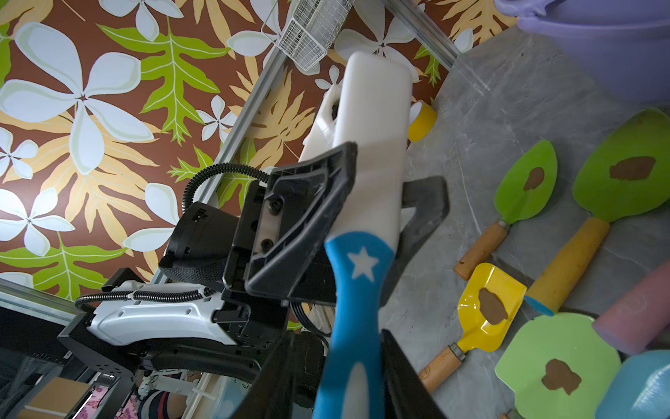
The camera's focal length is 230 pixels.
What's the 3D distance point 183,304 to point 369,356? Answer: 246 millimeters.
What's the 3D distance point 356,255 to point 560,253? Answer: 267 millimeters.
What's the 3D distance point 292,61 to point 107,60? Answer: 392 millimeters.
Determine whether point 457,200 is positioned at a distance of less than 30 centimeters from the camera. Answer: No.
